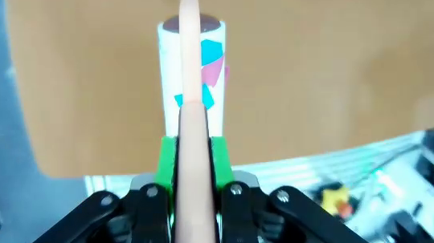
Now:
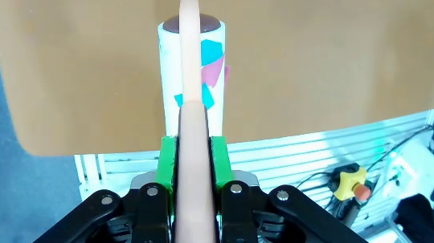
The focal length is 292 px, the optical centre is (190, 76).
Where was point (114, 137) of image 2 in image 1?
[119, 163]
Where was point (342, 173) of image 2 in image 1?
[325, 191]
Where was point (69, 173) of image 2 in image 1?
[78, 185]
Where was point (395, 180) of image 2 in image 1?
[380, 197]
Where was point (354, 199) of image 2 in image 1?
[338, 215]
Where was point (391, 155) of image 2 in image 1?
[376, 173]
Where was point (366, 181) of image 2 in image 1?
[350, 198]
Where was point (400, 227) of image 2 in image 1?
[390, 239]
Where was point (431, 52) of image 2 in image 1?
[409, 82]
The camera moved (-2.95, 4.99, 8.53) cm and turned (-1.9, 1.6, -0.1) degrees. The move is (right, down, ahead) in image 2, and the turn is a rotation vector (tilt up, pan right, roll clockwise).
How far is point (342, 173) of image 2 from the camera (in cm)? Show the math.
Match in image 1: (325, 191)
Lens distortion: too large to triangulate
Depth by eye ~ 64.4 cm
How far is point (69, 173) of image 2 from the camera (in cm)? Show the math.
Match in image 1: (78, 185)
Lens distortion: too large to triangulate
Depth by eye ~ 144.4 cm
